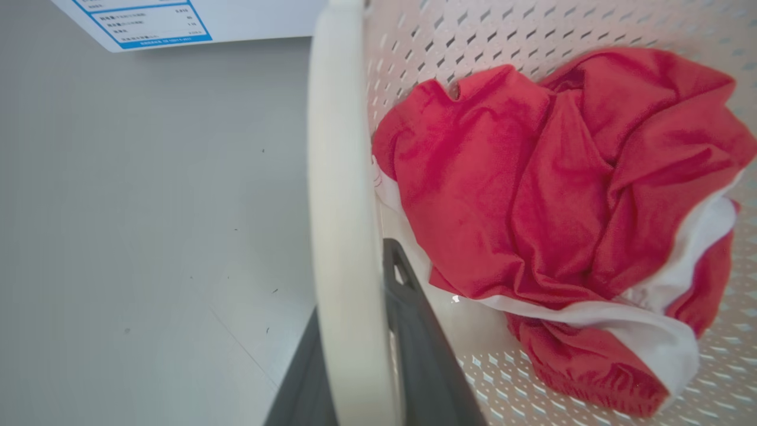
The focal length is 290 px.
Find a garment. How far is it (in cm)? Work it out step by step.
Position in the image: (558, 178)
Opposite edges: (511, 332), (600, 51)
Size in pixels = √((600 - 511)² + (332 - 51)²) = 295 px
Real size ≈ 18.7 cm
Distance = focal length × real size / size in pixels = 290 × 18.7 / 295 = 18.4 cm
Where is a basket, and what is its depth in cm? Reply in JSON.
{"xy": [385, 54], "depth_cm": 13.3}
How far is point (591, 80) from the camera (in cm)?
16.8
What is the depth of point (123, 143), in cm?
18.2
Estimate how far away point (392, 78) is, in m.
0.156
